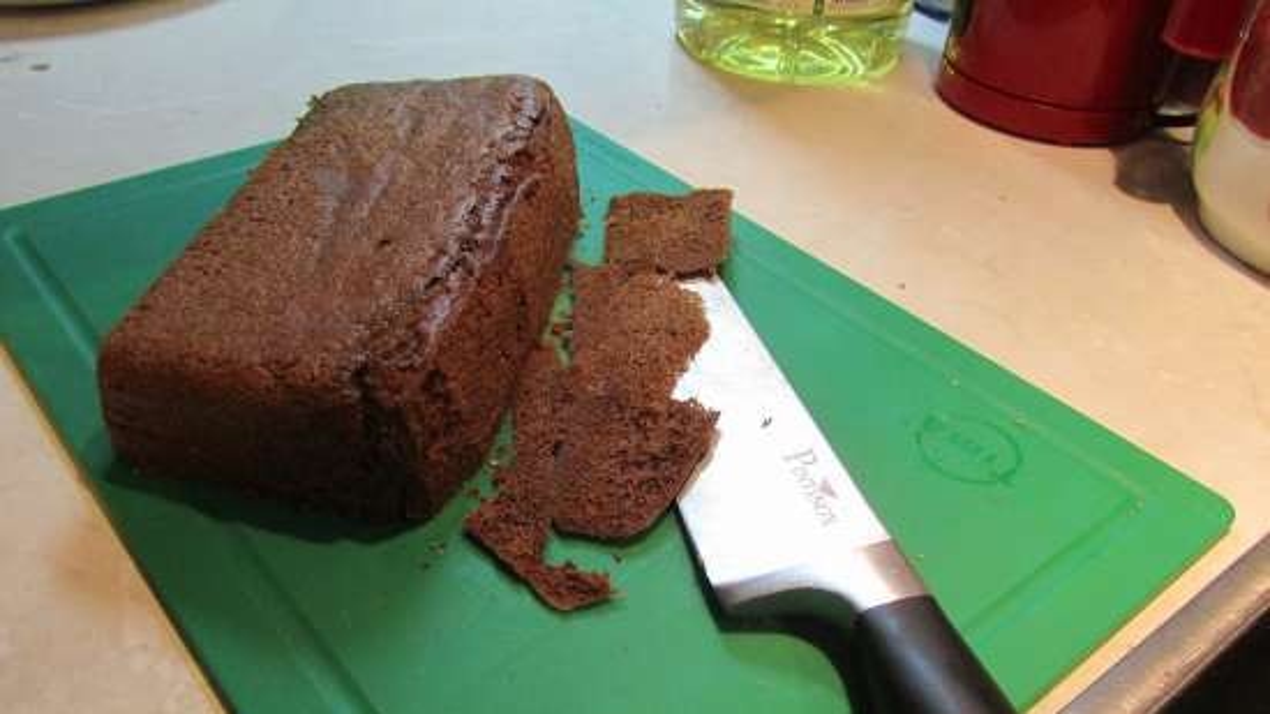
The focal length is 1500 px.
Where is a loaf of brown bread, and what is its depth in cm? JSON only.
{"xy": [359, 303], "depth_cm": 48.1}
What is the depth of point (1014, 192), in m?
0.710
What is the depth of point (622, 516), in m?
0.497
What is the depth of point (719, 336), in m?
0.562
